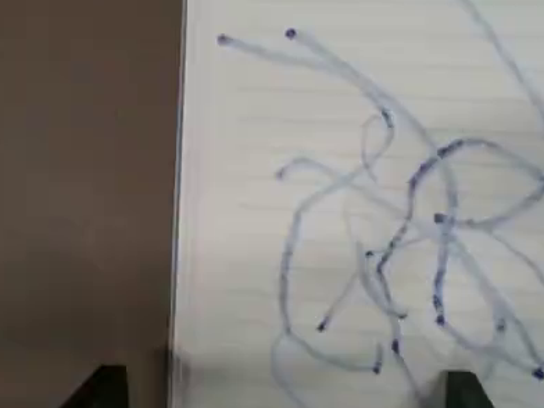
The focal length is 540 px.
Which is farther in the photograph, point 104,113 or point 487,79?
point 104,113

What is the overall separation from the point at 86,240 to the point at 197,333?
0.143ft

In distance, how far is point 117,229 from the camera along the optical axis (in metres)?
0.162

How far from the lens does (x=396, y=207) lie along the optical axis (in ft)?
0.457

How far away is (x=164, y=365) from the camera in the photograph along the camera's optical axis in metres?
0.160

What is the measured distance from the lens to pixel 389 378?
0.143 meters

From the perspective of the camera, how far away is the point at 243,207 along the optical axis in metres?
0.150

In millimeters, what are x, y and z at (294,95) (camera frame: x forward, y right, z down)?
(145, 6, -29)

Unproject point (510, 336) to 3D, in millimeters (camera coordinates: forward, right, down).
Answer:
(134, 61, 34)

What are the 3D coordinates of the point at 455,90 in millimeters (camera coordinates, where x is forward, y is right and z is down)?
(134, 47, -29)

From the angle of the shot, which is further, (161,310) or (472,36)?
(161,310)

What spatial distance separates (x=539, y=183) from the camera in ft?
0.427

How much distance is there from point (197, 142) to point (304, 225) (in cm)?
3.8

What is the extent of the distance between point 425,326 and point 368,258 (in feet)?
0.076

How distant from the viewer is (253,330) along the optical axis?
0.151 meters

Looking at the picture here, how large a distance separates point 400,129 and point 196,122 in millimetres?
56

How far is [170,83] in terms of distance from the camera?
15.5 centimetres

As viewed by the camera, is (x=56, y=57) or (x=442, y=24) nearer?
(x=442, y=24)

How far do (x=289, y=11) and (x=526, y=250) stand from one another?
8.8 centimetres

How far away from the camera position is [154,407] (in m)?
0.162

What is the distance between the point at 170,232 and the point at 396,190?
0.214 ft
